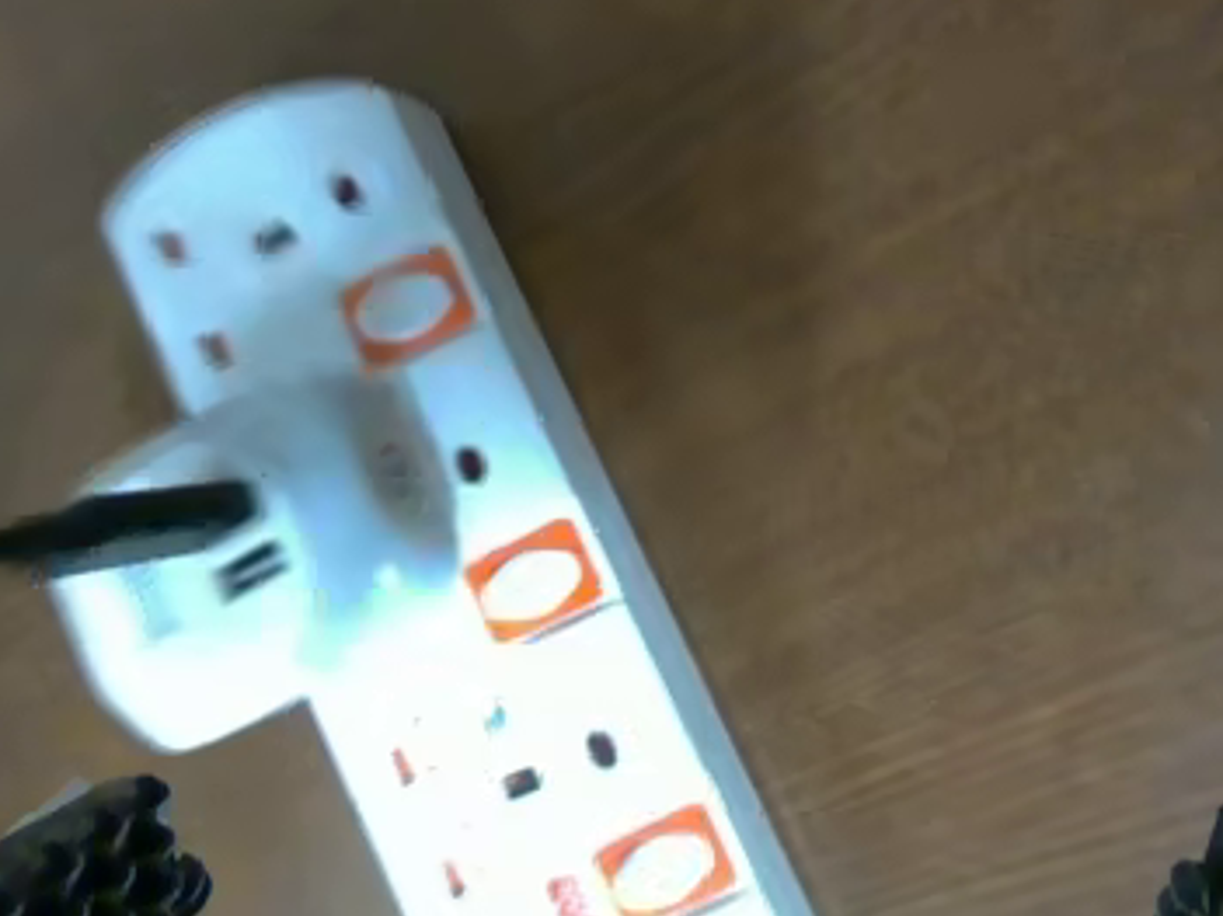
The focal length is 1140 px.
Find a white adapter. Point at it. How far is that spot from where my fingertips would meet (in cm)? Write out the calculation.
Where the fingertips would meet: at (694, 846), depth ≈ 9.5 cm
White adapter: at (433, 593), depth ≈ 19.0 cm
Forward = object depth - fingertip depth = 19.0 - 9.5 = 9.5 cm
Right of the fingertips ≈ -4.4 cm
Down from the fingertips ≈ -0.8 cm
Straight-line distance = √(forward² + right² + down²) = √(9.5² + (-4.4)² + (-0.8)²) = 10.5 cm
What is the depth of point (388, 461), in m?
0.179
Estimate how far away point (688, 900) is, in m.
0.194
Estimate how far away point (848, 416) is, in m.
0.205
